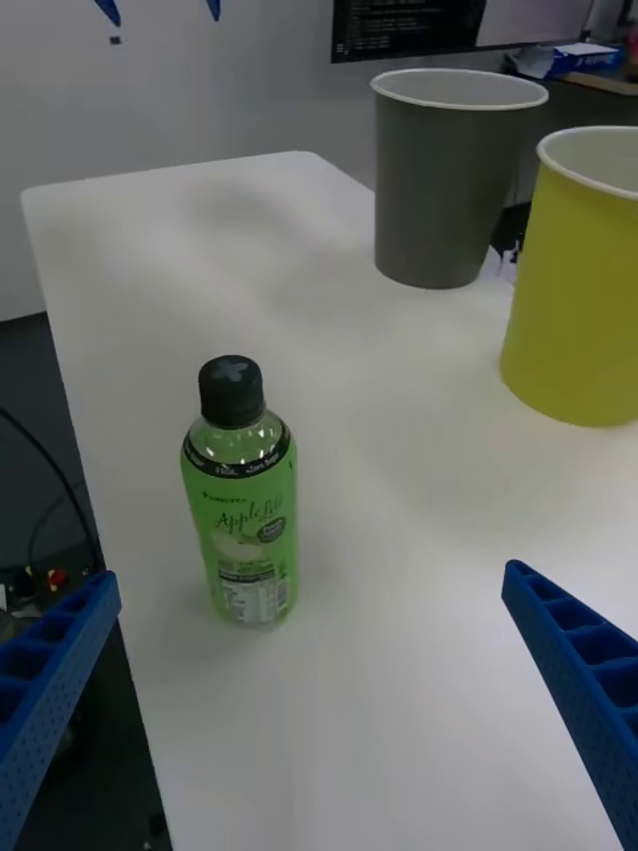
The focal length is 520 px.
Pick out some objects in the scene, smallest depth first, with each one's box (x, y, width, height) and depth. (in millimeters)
- green bottle: [181, 355, 117, 270], 257 mm
- yellow bucket: [500, 126, 138, 301], 479 mm
- gray bucket: [371, 69, 177, 220], 577 mm
- black monitor: [332, 0, 259, 62], 1536 mm
- blue box: [510, 44, 115, 36], 1896 mm

